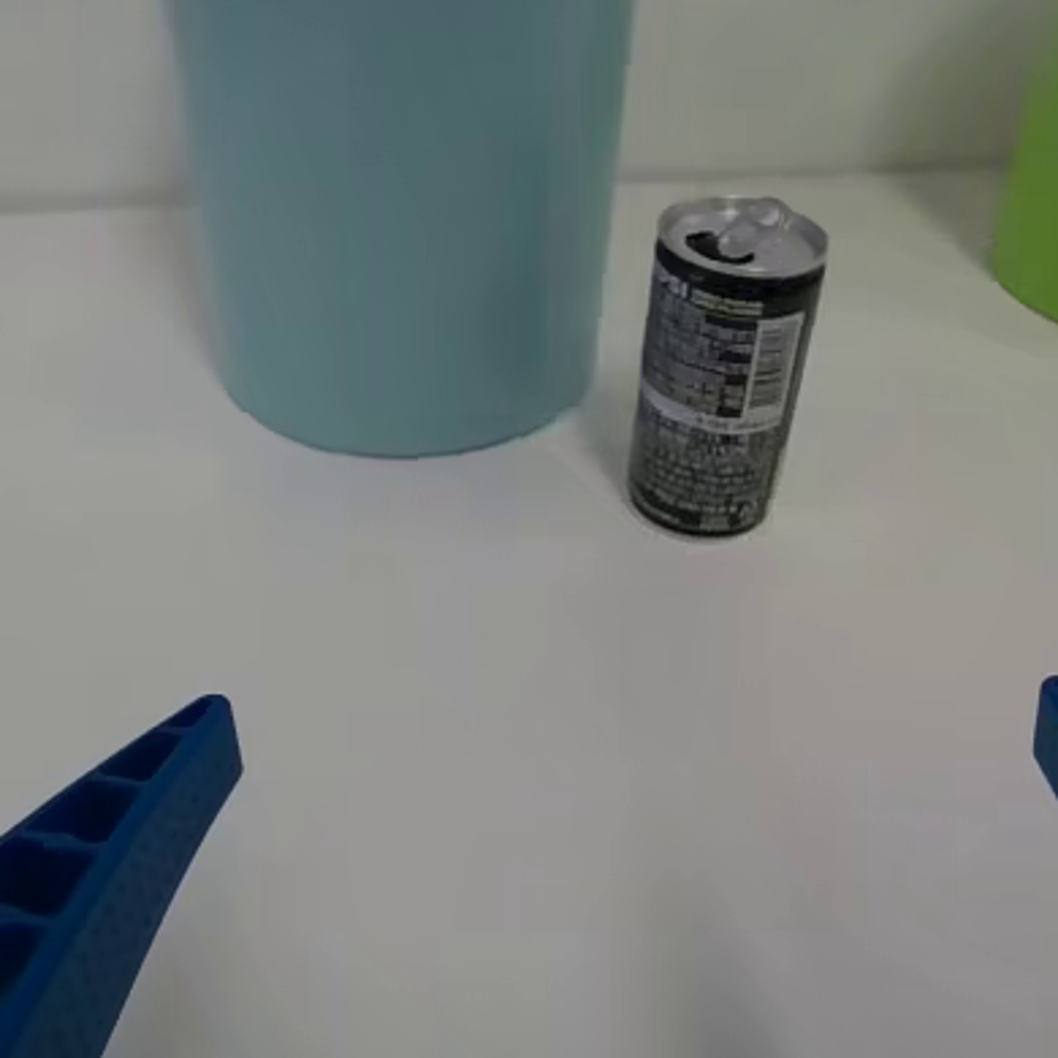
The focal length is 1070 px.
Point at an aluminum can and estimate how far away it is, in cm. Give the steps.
Position in the image: (728, 367)
Endpoints: (703, 535), (748, 199)
Size in pixels = √((748 - 703)² + (535 - 199)²) = 339 px
Physical size ≈ 11.0 cm
Distance = focal length × physical size / size in pixels = 1070 × 11.0 / 339 = 34.7 cm
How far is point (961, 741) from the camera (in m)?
0.29
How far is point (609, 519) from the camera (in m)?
0.36
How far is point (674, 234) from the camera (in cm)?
32.2
